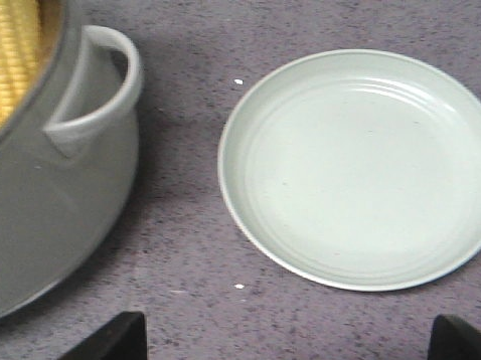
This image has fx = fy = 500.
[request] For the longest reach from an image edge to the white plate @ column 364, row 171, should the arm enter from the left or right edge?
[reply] Left.
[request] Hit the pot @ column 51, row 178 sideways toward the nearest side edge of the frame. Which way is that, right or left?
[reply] Left.
